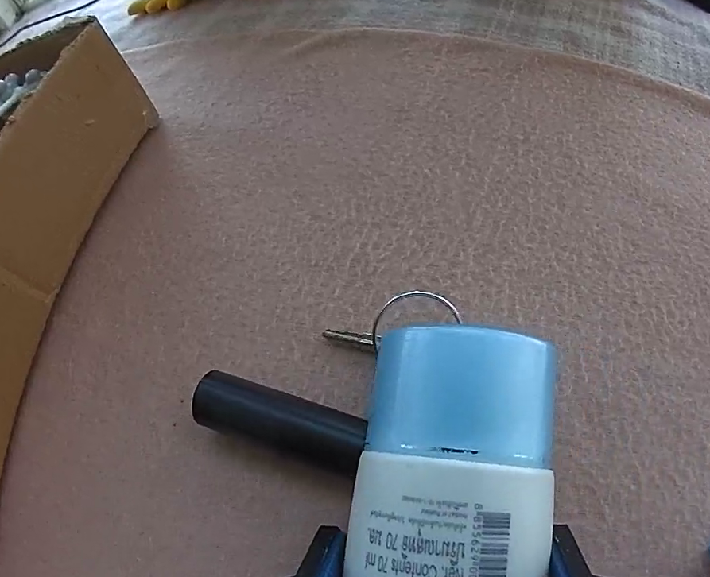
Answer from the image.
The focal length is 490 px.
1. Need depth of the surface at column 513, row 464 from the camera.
89mm
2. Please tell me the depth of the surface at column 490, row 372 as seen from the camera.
95mm
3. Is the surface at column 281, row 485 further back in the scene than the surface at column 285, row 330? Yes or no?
No
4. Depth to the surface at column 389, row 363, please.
105mm
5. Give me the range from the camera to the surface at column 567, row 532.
94mm
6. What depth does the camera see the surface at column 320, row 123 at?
190mm
